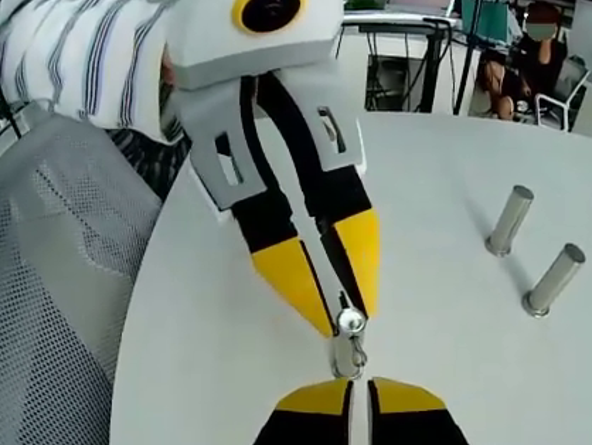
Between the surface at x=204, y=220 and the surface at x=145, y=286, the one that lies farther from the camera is the surface at x=204, y=220.
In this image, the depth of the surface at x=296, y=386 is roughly 159 millimeters.
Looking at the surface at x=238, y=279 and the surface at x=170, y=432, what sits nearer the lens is the surface at x=170, y=432.
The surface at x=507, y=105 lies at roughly 1523 millimeters from the camera.
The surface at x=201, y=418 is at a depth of 146 millimeters.
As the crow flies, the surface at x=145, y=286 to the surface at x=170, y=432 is 125 millimeters.
